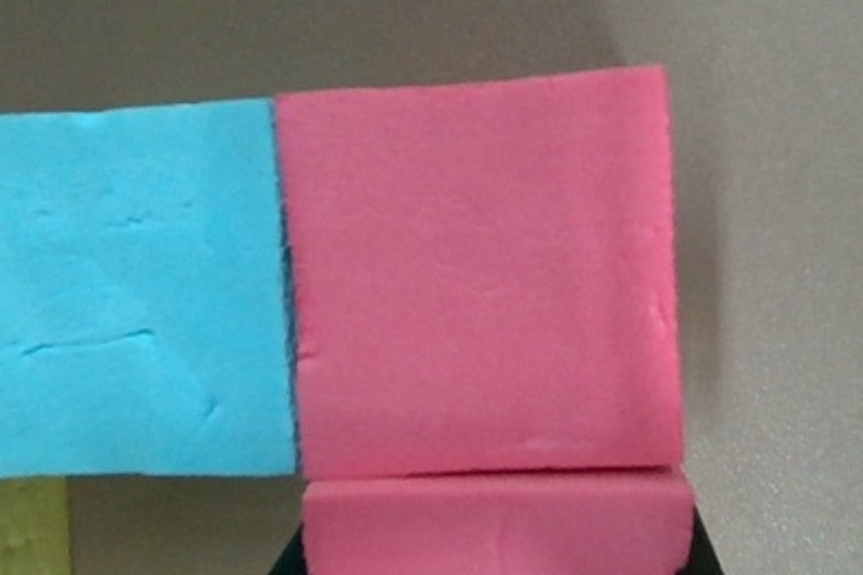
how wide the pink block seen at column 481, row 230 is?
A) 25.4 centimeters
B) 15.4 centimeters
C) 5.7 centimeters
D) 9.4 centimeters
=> C) 5.7 centimeters
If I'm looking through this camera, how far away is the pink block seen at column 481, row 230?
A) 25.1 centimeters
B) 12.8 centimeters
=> B) 12.8 centimeters
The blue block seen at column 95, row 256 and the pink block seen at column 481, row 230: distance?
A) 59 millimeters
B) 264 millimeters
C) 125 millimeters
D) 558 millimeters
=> A) 59 millimeters
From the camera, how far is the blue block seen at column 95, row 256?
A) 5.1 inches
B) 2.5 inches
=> A) 5.1 inches
